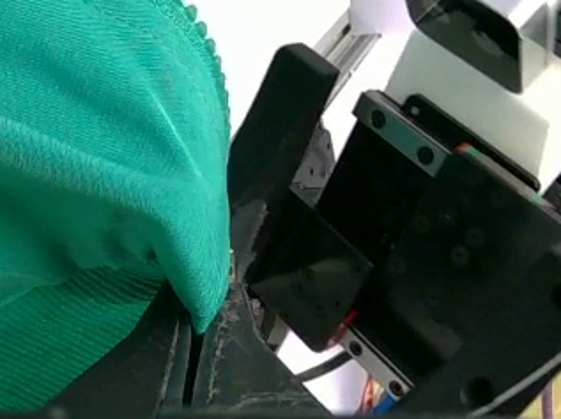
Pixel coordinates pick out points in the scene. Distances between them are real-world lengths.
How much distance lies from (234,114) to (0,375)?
1.079ft

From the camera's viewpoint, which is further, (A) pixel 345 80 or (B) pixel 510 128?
(A) pixel 345 80

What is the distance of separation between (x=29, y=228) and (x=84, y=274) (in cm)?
1.4

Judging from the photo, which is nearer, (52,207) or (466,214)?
(52,207)

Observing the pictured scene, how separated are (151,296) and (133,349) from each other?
2.8cm

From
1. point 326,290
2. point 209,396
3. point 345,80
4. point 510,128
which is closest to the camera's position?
point 209,396

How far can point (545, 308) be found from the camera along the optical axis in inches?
6.95

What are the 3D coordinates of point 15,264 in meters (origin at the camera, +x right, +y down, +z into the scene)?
(-0.048, 0.010, 0.122)

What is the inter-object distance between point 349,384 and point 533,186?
510mm

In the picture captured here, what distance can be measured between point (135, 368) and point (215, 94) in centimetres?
5.7

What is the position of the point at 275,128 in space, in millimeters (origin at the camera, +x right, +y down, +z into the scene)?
(-2, -25, 219)

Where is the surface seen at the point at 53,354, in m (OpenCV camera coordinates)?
(-0.043, 0.028, 0.130)

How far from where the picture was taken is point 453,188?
0.20 metres

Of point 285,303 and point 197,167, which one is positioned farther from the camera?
point 285,303

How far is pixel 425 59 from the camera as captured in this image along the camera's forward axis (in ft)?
0.69

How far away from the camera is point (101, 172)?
4.28 inches

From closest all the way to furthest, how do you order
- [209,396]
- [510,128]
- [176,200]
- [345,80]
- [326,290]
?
[209,396] → [176,200] → [510,128] → [326,290] → [345,80]

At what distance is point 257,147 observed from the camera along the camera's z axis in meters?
0.22

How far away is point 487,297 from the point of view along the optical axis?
0.20 metres

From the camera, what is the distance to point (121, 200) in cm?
10.9

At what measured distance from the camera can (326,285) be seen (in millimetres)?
243

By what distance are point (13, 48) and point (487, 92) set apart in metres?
0.13

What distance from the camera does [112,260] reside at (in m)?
0.12
